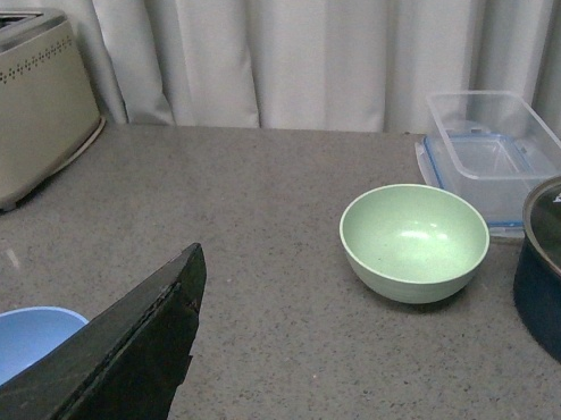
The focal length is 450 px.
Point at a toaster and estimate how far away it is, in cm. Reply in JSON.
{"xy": [41, 114], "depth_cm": 57.0}
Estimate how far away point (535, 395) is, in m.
0.335
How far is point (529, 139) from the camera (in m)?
0.599
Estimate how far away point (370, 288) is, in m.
0.428
